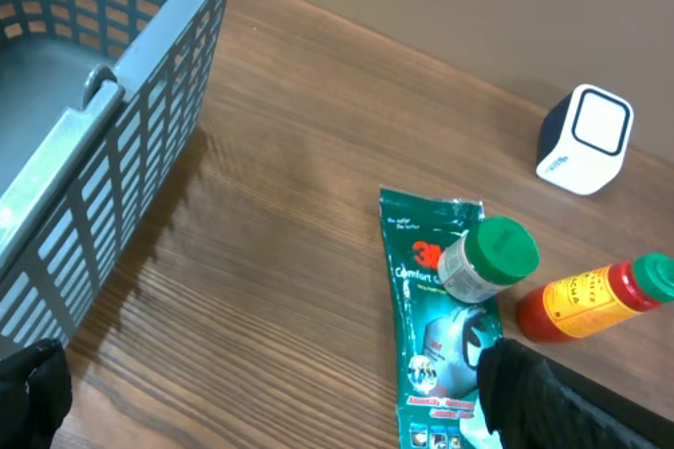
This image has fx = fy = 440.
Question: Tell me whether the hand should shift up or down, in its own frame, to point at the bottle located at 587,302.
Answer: down

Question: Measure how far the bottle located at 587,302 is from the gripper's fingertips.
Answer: 16.9 inches

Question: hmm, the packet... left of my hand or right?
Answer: right

